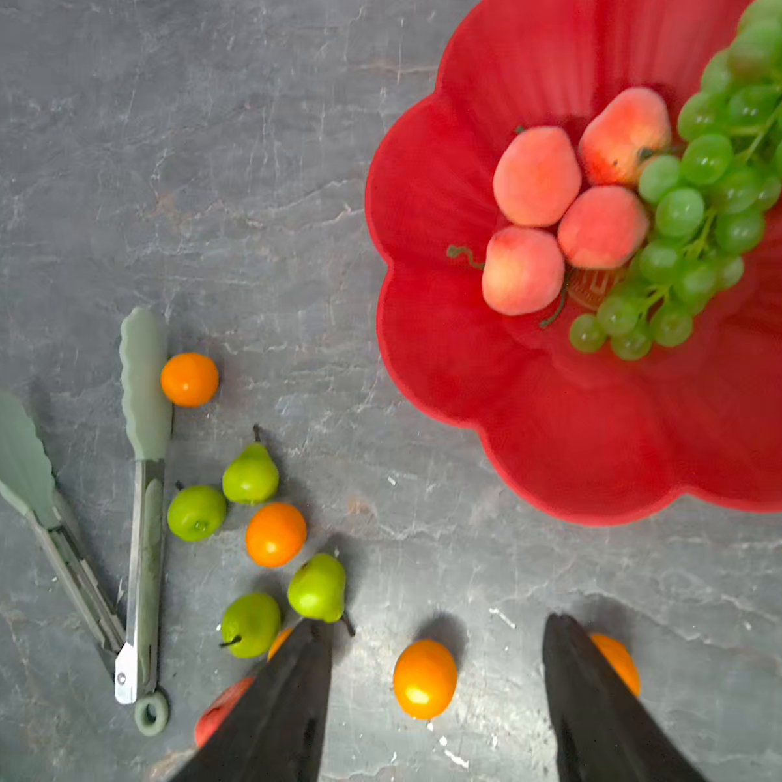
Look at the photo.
open gripper how much for the peach at (536, 183)?
4 cm
need width of the scattered fruit at (423, 677)
3 cm
